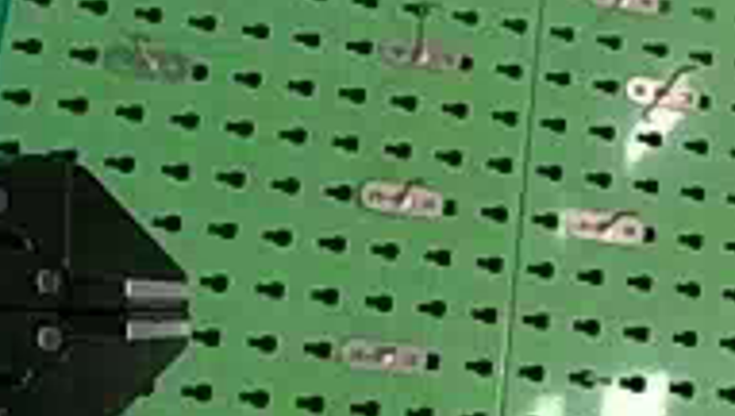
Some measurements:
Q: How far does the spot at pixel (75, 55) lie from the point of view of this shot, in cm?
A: 86.4 centimeters
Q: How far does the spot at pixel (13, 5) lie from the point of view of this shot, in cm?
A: 86.4 centimeters
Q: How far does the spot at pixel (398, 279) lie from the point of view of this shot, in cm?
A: 78.6 centimeters
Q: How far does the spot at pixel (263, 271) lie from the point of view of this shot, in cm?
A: 79.0 centimeters
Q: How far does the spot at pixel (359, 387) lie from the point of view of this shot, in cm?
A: 76.0 centimeters
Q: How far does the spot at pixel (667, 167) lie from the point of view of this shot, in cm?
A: 81.2 centimeters
